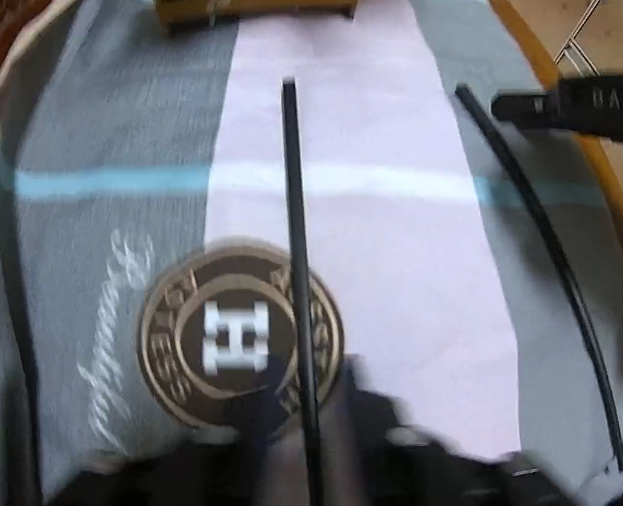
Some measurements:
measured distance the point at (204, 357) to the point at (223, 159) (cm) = 9
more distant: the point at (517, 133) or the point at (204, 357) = point at (517, 133)
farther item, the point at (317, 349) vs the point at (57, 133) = point at (57, 133)
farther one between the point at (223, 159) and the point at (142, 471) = point at (223, 159)
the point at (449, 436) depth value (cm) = 13
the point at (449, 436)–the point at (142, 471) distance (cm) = 12
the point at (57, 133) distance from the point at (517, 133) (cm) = 28
